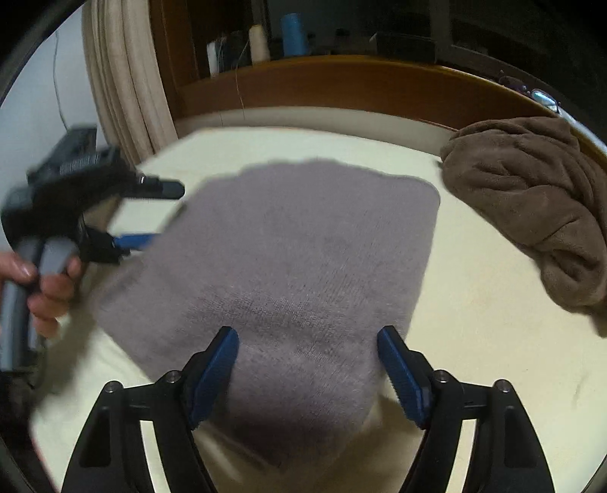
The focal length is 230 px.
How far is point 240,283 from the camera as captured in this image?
15.1 centimetres

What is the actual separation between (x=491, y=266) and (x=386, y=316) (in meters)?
0.129

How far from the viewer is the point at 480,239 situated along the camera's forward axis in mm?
190

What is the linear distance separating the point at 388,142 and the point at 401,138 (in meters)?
0.027

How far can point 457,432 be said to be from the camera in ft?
0.143

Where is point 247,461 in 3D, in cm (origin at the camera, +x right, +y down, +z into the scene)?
(-3.3, 10.7, 9.1)

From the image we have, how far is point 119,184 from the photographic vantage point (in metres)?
0.114

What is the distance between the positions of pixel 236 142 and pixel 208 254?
340 mm

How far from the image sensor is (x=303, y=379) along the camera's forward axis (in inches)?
4.45

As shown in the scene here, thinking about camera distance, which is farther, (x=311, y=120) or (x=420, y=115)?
(x=311, y=120)

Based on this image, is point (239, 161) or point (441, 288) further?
point (239, 161)

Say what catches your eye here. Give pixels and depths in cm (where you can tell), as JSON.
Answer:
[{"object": "beige curtain", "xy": [125, 87]}, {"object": "crumpled brown garment", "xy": [542, 212]}, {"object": "folded grey knit garment", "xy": [303, 265], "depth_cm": 16.0}]

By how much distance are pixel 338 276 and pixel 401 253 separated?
54mm

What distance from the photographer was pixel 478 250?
18.0 centimetres

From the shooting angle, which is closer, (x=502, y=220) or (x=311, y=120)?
(x=502, y=220)

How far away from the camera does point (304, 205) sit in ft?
0.668

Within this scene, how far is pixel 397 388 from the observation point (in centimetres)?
8.3

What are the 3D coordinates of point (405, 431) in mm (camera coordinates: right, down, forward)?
(53, 91, 96)
